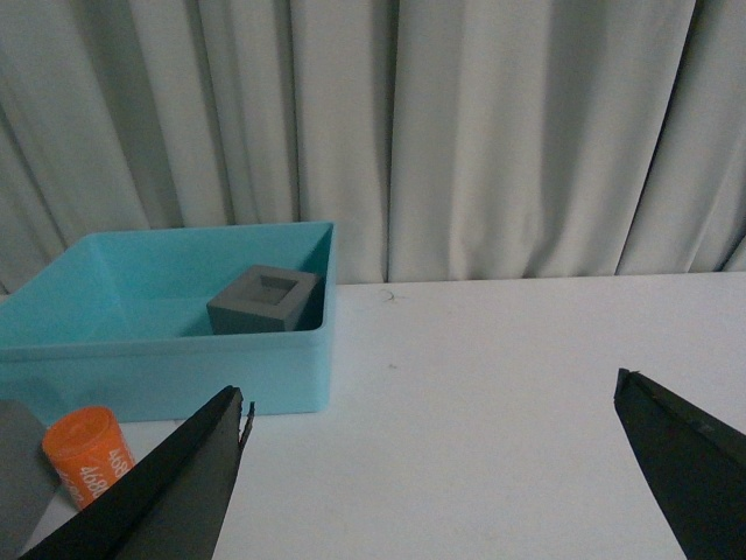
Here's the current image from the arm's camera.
Q: If this scene were split into depth-ordered layers for compositing, would the layer for the orange cylinder located at 88,448 sit above the layer for the boxed cube located at 266,299?
A: Yes.
Q: If an ultrasonic sensor beside the lens pinged both, which echo would return first: the boxed cube located at 266,299 or the orange cylinder located at 88,448?
A: The orange cylinder.
Q: In a left-right mirrored copy of the photo, which side of the orange cylinder located at 88,448 is the boxed cube located at 266,299 on, left or right?
A: Left.
Q: Shove the orange cylinder located at 88,448 toward the boxed cube located at 266,299: does it go left or right in this picture?
A: Right.
